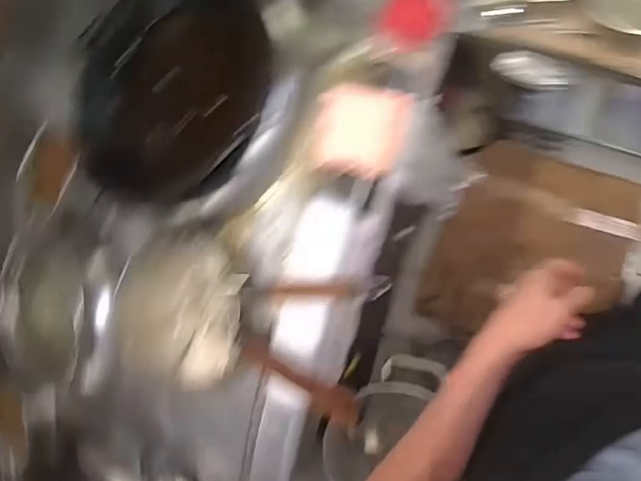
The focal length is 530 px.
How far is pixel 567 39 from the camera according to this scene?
0.706m

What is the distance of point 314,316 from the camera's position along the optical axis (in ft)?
2.636

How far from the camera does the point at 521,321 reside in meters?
0.478

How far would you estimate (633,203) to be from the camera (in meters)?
1.281

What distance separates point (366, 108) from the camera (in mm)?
803

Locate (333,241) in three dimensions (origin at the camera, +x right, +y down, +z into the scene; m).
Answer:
(0.021, 0.002, 0.809)

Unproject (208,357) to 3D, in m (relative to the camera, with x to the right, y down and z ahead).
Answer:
(-0.193, 0.189, 0.838)

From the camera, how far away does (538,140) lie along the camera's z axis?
53.67 inches

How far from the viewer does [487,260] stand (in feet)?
4.562

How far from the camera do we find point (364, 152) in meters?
0.805

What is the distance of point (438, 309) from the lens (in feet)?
4.794

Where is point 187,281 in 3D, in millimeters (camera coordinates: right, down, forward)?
(-232, 72, 884)
